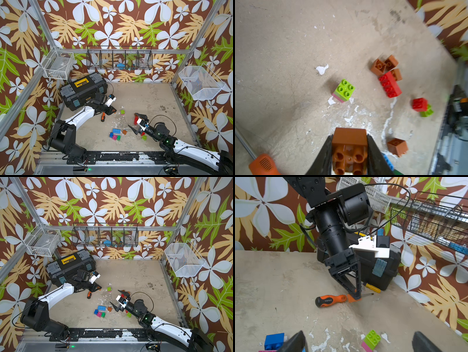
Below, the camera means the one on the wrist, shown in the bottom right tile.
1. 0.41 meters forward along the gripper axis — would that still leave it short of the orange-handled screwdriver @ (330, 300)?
No
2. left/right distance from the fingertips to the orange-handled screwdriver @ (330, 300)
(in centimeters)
Left by 9.0 centimeters
